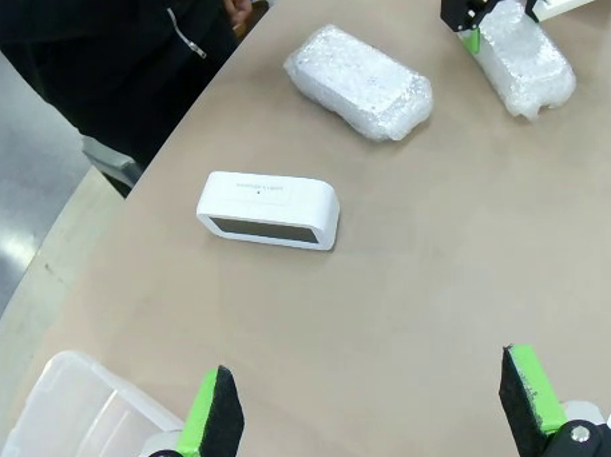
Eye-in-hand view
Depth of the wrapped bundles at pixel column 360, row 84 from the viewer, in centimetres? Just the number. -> 50.6
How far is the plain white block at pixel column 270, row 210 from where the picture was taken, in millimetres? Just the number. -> 449
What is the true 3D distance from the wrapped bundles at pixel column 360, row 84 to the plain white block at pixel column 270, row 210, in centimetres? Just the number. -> 17.3
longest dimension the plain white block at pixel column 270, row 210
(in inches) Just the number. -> 5.5
